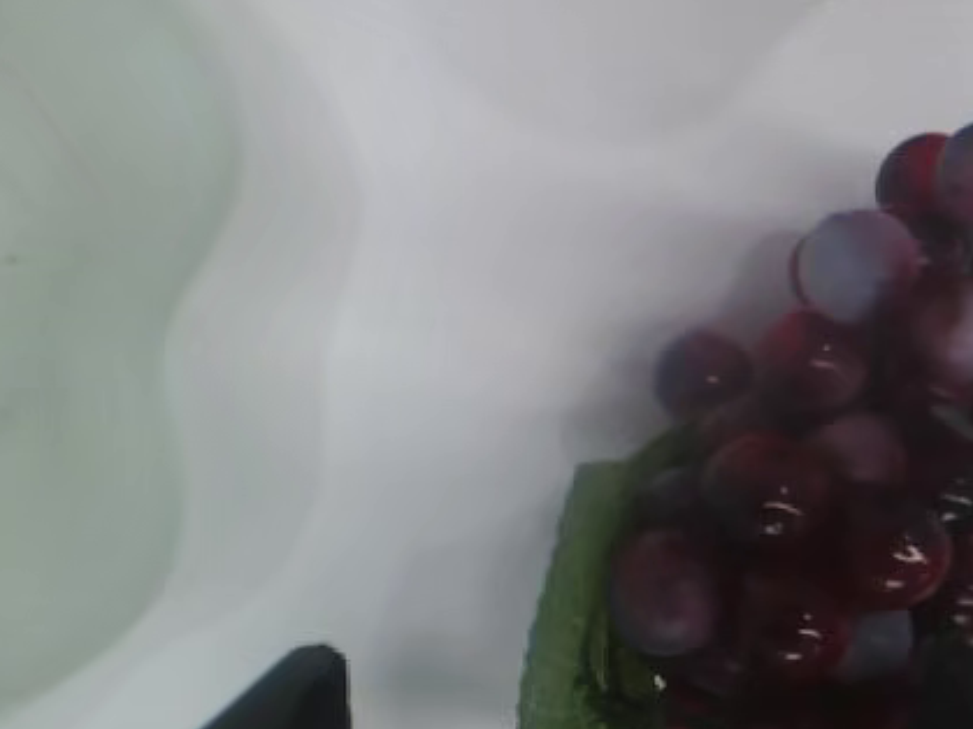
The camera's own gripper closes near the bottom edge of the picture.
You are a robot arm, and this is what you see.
Q1. How far forward until the jaws are level with the leaves at <586, 718>?
A1. Approx. 5.2 centimetres.

Q2. What's the horizontal offset of the leaves at <586, 718> from the tool tip in this view?
A2. Left: 0.7 centimetres.

